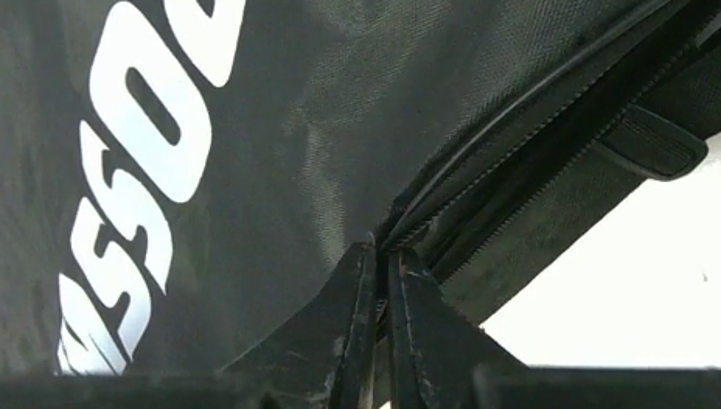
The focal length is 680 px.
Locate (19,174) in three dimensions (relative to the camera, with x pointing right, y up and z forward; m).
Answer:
(-0.140, 0.012, 0.282)

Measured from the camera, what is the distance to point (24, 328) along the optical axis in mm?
343

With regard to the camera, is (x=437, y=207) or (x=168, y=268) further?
(x=168, y=268)

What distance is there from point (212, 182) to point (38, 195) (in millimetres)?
104

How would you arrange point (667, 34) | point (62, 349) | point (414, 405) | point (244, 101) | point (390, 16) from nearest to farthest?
point (414, 405) < point (667, 34) < point (390, 16) < point (244, 101) < point (62, 349)

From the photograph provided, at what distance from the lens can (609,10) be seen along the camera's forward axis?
0.128 metres

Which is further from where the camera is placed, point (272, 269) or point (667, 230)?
point (272, 269)

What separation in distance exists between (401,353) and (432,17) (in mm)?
92

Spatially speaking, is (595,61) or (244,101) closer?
(595,61)

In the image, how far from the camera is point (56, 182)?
0.269 meters

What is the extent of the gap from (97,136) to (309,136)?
0.096 m

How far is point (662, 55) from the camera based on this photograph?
128 mm

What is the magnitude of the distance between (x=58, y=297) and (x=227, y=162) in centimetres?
14.6

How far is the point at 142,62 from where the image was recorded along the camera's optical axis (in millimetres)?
214

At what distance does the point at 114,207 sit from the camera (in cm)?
25.7

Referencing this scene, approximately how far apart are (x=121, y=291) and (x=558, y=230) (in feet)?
0.612

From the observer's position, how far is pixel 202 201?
0.227 m

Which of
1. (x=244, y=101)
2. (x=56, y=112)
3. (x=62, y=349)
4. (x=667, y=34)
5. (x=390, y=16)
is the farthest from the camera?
(x=62, y=349)

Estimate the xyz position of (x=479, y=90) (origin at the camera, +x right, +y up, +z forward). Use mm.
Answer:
(27, 25, 149)

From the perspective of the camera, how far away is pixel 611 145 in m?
0.146

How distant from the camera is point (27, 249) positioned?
306 millimetres

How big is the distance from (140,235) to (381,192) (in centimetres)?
11.9

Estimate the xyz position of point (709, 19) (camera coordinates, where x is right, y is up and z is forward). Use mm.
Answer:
(67, 35, 124)
